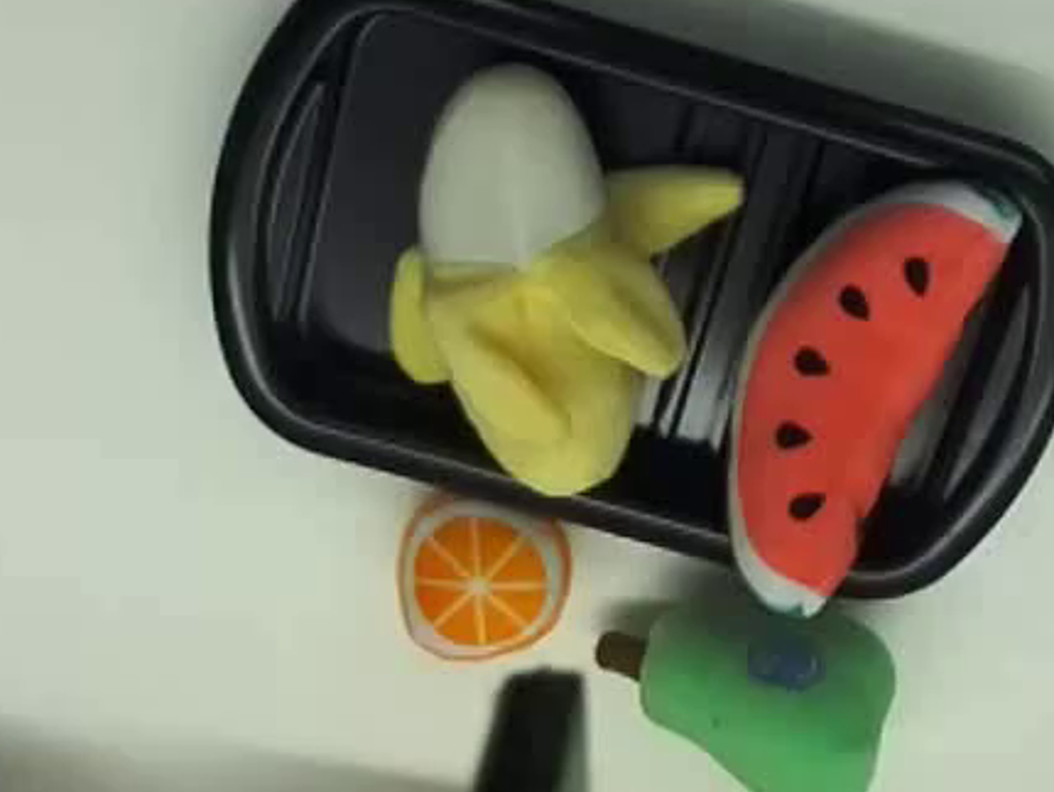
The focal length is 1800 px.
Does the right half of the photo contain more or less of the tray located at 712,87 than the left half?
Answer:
more
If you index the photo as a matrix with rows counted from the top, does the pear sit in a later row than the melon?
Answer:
yes
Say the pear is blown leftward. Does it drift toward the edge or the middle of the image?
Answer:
the middle
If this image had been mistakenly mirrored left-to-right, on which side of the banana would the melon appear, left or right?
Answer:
left
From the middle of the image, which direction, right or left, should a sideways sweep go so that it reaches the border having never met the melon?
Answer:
left
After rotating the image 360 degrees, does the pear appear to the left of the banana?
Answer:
no
